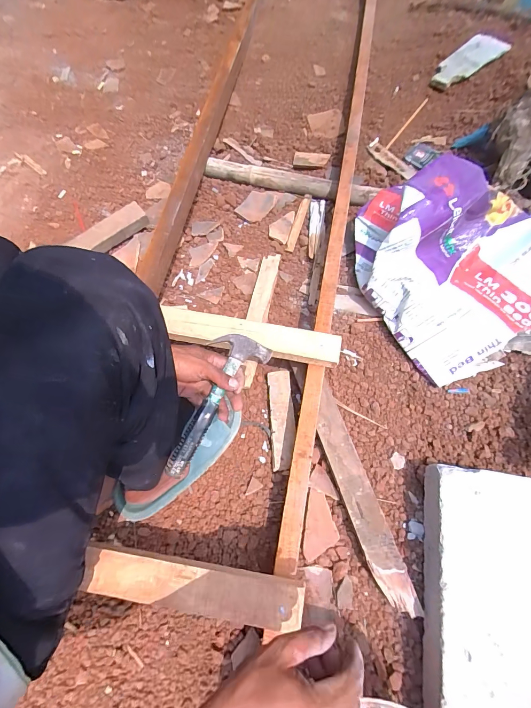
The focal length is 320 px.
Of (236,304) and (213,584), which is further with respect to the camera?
(236,304)

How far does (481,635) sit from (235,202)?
1.026 metres

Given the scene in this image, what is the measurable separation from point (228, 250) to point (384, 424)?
579 mm

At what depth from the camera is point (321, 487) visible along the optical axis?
0.604 m

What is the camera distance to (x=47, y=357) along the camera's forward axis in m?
0.223

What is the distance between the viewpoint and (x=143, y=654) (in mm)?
528

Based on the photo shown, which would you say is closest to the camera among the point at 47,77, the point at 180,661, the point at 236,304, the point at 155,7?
the point at 180,661

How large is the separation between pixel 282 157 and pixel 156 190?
0.382 meters

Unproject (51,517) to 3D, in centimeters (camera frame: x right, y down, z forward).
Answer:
(-17.2, 13.1, 25.8)

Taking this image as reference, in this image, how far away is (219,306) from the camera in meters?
0.791

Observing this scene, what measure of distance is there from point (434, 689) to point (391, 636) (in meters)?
0.078

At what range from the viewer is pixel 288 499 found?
20.75 inches

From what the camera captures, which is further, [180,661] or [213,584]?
[180,661]

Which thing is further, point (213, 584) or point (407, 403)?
point (407, 403)

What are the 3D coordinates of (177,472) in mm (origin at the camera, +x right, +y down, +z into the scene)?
(-122, 163, 444)

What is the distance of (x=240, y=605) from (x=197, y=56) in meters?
1.556

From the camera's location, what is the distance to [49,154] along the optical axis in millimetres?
1023

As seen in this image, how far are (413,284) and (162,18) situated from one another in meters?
1.436

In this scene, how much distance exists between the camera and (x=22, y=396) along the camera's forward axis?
0.742 feet

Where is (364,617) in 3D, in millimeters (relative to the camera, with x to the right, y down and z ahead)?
(165, 441, 538)

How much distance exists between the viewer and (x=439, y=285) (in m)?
0.696

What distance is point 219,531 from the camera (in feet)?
1.920

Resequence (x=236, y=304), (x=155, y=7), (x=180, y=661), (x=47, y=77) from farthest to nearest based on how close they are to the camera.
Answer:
(x=155, y=7) > (x=47, y=77) > (x=236, y=304) > (x=180, y=661)
